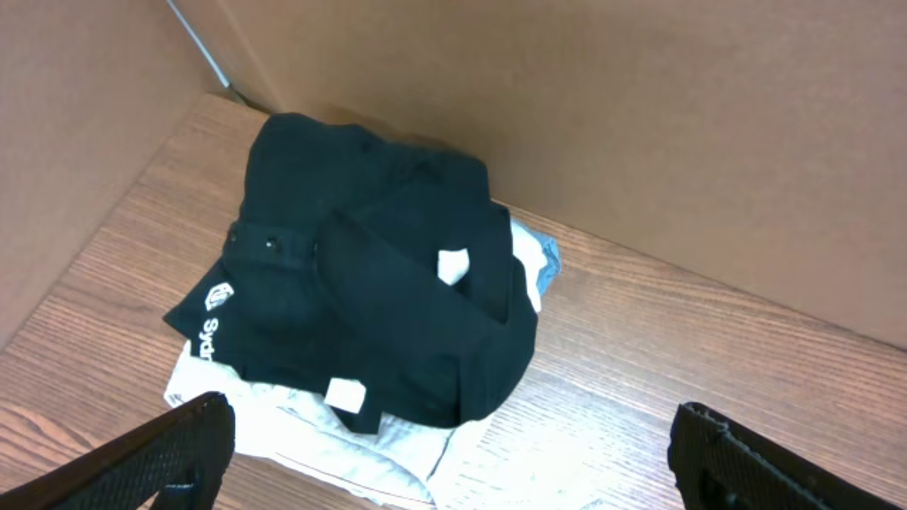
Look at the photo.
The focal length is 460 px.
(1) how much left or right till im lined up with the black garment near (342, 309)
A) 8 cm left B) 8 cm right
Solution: A
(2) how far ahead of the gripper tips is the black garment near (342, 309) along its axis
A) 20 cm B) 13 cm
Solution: A
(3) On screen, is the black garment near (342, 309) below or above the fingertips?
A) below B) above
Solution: B
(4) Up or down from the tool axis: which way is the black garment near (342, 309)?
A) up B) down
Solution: B
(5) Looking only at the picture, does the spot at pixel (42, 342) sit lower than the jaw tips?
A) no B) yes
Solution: A
